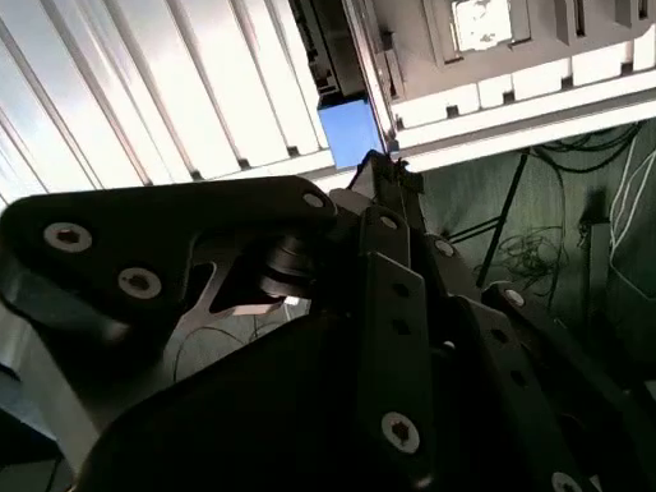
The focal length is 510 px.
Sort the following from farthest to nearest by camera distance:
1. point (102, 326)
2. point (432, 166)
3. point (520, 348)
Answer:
1. point (432, 166)
2. point (520, 348)
3. point (102, 326)

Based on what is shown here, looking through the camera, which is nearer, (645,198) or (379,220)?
(379,220)

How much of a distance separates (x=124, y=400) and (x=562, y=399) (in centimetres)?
8.2

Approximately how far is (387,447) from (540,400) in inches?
1.32

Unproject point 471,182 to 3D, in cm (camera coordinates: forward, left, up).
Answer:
(130.2, -37.8, 16.8)

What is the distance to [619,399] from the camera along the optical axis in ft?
0.32

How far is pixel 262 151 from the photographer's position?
0.38 m

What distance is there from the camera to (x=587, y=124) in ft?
1.14

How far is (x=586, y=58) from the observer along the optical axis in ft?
1.05

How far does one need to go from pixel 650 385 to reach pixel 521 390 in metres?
1.99

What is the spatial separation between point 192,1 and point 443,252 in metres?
0.28

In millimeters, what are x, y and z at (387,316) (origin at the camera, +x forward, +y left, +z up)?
(86, -10, -12)

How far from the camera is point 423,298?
9.6cm

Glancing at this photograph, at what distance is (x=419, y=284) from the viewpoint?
100mm

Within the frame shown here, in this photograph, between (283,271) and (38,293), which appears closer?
(38,293)

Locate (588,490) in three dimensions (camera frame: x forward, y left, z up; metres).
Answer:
(0.068, -0.036, -0.033)

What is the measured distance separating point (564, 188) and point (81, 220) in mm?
1398

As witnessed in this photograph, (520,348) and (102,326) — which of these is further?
(520,348)

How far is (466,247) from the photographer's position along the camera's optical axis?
1.42 m

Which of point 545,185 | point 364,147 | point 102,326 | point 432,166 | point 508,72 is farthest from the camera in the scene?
point 545,185

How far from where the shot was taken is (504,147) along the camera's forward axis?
0.36 metres

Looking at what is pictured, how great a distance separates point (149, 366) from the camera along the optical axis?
76 millimetres
